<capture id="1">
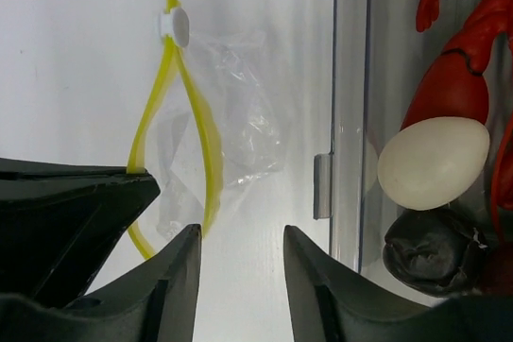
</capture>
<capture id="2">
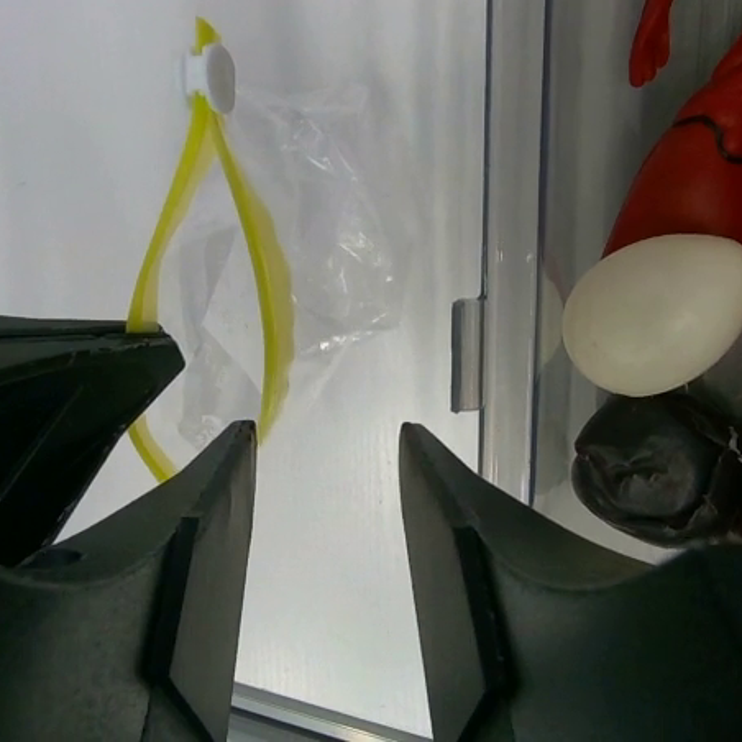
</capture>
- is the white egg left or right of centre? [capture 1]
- Right.
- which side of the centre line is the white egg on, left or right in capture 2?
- Right.
